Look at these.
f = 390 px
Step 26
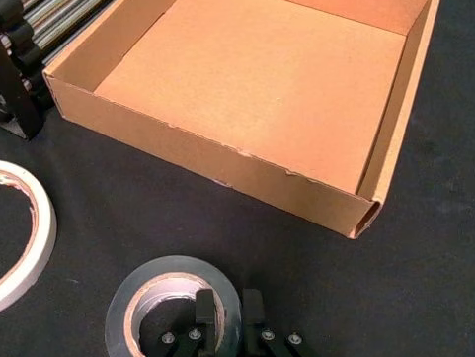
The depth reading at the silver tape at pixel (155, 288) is 183 mm.
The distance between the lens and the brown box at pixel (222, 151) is 204 mm.
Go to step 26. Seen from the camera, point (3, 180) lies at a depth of 219 mm.
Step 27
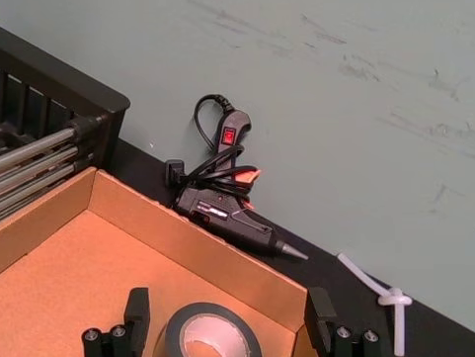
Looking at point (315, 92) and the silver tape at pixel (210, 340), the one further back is point (315, 92).
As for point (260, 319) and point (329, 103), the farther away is point (329, 103).
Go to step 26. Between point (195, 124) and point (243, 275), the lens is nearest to point (243, 275).
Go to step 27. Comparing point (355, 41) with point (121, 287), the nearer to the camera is point (121, 287).
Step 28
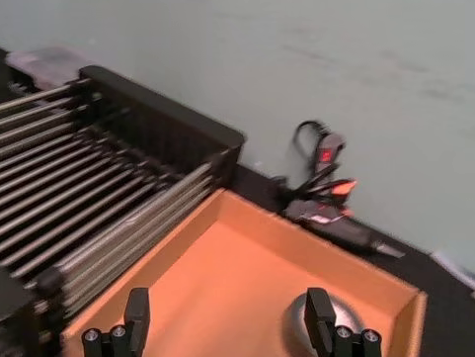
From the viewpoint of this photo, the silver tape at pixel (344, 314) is 307 mm away.
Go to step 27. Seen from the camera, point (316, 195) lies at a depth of 367 mm.
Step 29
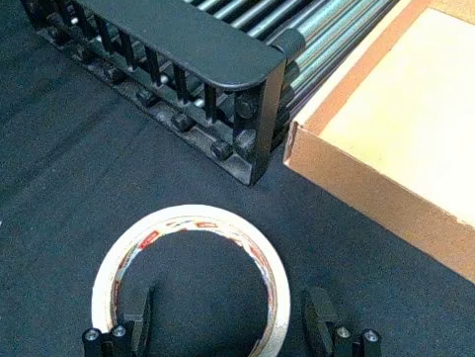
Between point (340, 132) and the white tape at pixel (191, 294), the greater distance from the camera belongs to point (340, 132).
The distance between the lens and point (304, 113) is 202 mm.
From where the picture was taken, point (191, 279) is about 192 mm away.
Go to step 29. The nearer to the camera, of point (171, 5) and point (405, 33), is point (171, 5).
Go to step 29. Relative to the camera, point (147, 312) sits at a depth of 168 mm.
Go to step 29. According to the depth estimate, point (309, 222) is 210 mm from the camera.
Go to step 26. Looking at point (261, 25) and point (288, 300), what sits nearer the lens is point (288, 300).
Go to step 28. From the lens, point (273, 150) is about 475 mm away.
